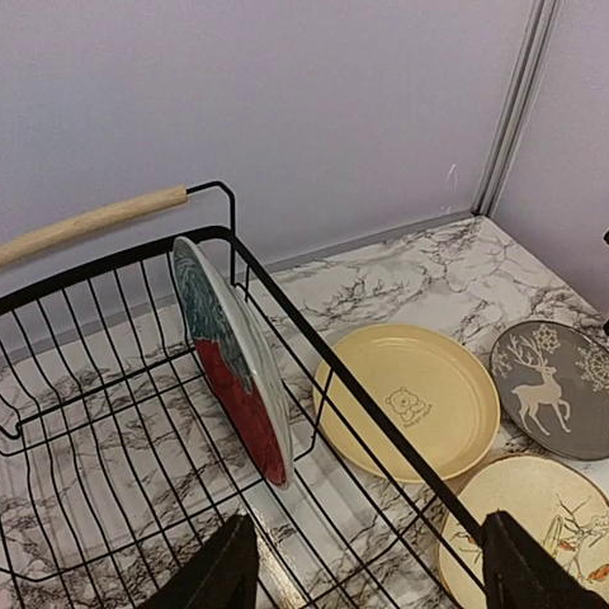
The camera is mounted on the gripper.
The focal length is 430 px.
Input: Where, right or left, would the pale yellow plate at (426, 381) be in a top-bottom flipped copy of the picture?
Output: right
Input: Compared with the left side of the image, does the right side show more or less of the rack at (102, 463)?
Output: less
